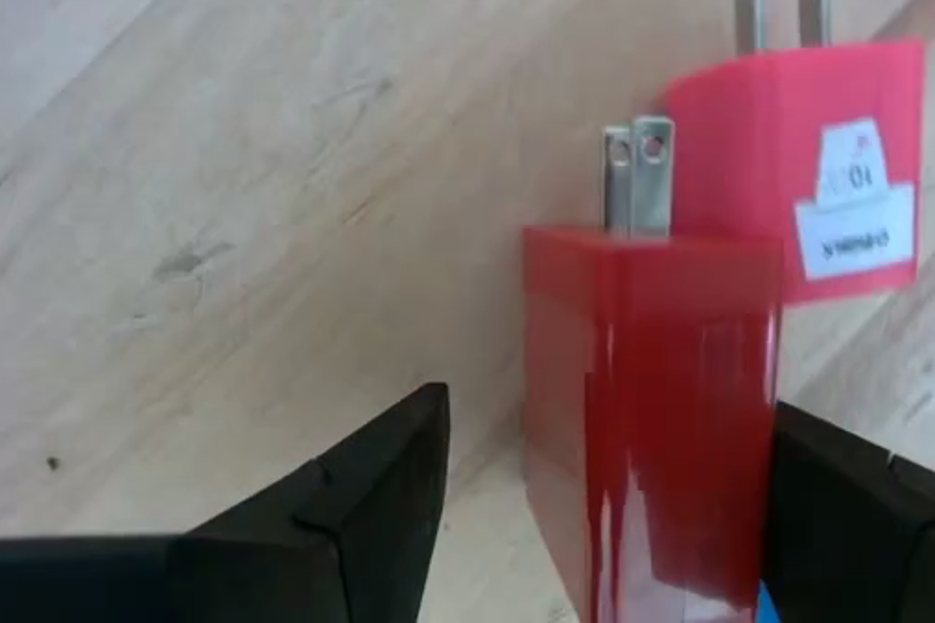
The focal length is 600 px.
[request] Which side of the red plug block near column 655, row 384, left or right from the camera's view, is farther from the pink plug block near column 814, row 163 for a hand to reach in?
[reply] left
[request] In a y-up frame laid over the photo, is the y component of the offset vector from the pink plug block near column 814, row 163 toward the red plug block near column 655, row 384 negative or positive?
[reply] negative
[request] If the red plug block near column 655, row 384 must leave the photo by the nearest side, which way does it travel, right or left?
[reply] right
